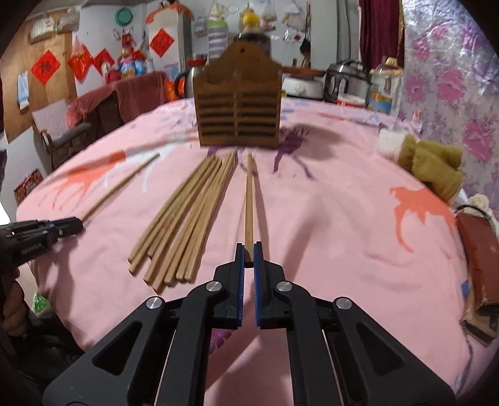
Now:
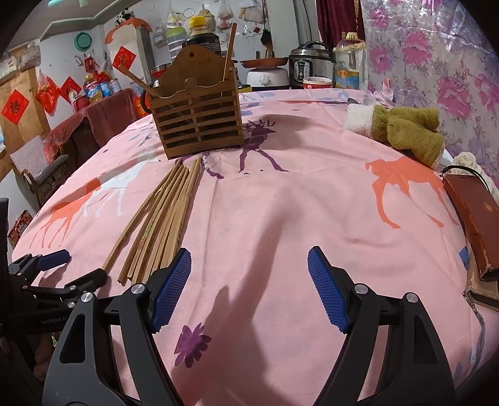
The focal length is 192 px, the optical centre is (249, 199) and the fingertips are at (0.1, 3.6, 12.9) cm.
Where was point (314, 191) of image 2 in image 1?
[341, 204]
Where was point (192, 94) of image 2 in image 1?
[238, 89]
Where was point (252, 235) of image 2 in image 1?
[286, 234]
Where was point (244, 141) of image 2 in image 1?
[278, 145]
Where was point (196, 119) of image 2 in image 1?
[237, 113]
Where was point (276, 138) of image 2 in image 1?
[309, 147]
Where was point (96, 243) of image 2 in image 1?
[114, 214]
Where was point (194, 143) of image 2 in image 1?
[231, 137]
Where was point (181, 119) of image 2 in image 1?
[222, 111]
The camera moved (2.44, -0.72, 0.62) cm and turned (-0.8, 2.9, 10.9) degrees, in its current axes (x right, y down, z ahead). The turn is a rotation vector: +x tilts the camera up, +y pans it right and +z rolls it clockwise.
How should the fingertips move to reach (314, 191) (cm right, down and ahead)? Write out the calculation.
Same point in image 1: (341, 204)
Lens distortion: too large to triangulate
Estimated depth ≈ 19.9 cm
Right of the camera ≈ 6.9 cm
Down from the camera ≈ -0.9 cm
Offset = (right, down, depth) − fingertips = (6.9, -0.9, 19.9) − (0.1, 3.6, 12.9) = (6.8, -4.5, 7.0) cm
Between the fingers? no
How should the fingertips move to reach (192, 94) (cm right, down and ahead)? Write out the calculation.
Same point in image 1: (238, 89)
Lens distortion: too large to triangulate
Estimated depth ≈ 25.4 cm
Right of the camera ≈ -8.7 cm
Down from the camera ≈ -16.1 cm
Offset = (right, down, depth) − fingertips = (-8.7, -16.1, 25.4) − (0.1, 3.6, 12.9) = (-8.8, -19.7, 12.5) cm
Between the fingers? no
